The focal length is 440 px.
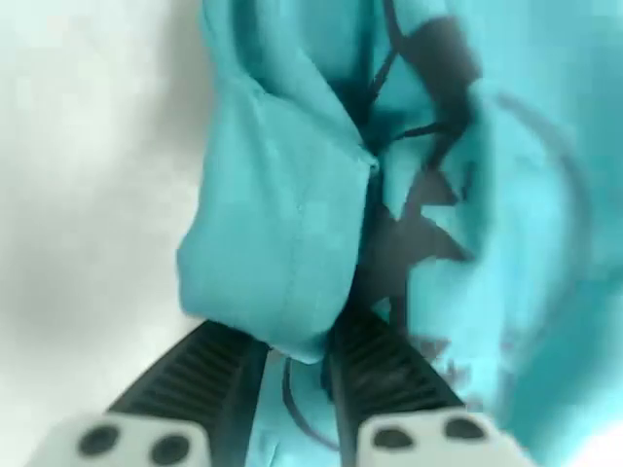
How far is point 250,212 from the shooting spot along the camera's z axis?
0.370 ft

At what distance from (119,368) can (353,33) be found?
16.9 cm

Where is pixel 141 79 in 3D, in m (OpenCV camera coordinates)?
(-0.058, -0.052, 0.156)

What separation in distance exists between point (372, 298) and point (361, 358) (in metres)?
0.03

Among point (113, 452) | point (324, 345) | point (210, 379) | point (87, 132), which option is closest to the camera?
point (113, 452)

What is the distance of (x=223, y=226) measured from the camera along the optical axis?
112mm

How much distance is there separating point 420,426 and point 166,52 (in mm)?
139

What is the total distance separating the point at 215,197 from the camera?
113 mm

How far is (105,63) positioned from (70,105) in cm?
2.1

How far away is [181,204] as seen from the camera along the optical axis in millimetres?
171

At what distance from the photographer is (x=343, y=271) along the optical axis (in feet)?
0.38

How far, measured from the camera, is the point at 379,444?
0.07m

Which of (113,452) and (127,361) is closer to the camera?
(113,452)

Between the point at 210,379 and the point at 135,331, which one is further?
the point at 135,331

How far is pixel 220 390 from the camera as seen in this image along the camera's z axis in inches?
3.58

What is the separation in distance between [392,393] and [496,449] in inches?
0.89

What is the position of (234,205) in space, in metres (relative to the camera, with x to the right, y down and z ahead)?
(-0.018, -0.005, 0.113)

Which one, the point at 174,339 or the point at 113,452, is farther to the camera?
the point at 174,339

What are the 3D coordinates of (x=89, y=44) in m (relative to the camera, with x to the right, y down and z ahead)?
(-0.075, -0.063, 0.153)

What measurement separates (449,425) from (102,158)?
0.483ft

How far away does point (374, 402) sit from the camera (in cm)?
8.8

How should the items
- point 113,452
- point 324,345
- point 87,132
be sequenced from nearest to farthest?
point 113,452 < point 324,345 < point 87,132

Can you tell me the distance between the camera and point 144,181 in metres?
0.17
